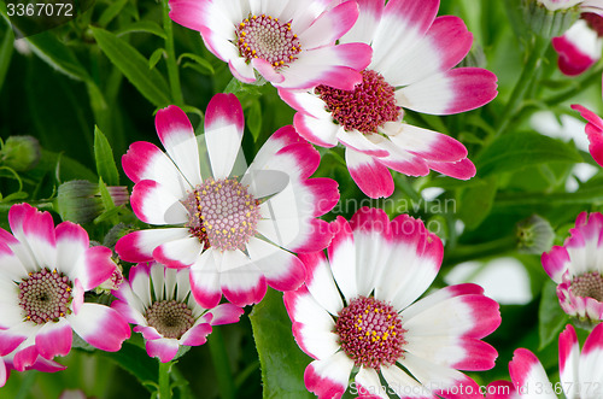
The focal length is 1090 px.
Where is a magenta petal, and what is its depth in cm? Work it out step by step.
Position in the image: (369, 175)
Edges: (345, 152), (391, 194)
Size in the image = √((391 − 345)² + (194 − 152)²) = 62 px
Physical size ≈ 1.2 cm
Depth = focal length × physical size ÷ size in the image = 1090 × 1.2 ÷ 62 = 21.1 cm
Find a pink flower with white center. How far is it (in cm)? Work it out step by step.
Position in the image: (227, 205)
Edges: (123, 159), (326, 246)
Size in the image = √((326 − 123)² + (246 − 159)²) = 221 px
Physical size ≈ 4.4 cm
Depth = focal length × physical size ÷ size in the image = 1090 × 4.4 ÷ 221 = 21.7 cm
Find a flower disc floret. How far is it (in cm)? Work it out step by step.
Position in the image: (362, 103)
Edges: (321, 99), (400, 107)
Size in the image = √((400 − 321)² + (107 − 99)²) = 79 px
Physical size ≈ 1.7 cm
Depth = focal length × physical size ÷ size in the image = 1090 × 1.7 ÷ 79 = 23.5 cm
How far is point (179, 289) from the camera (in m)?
0.227
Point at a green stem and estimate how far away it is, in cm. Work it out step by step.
Position in the image: (522, 82)
Edges: (497, 135), (543, 37)
Size in the image = √((543 − 497)² + (135 − 37)²) = 108 px
Physical size ≈ 2.6 cm
Depth = focal length × physical size ÷ size in the image = 1090 × 2.6 ÷ 108 = 26.2 cm
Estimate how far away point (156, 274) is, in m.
0.224
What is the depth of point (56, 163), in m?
0.243
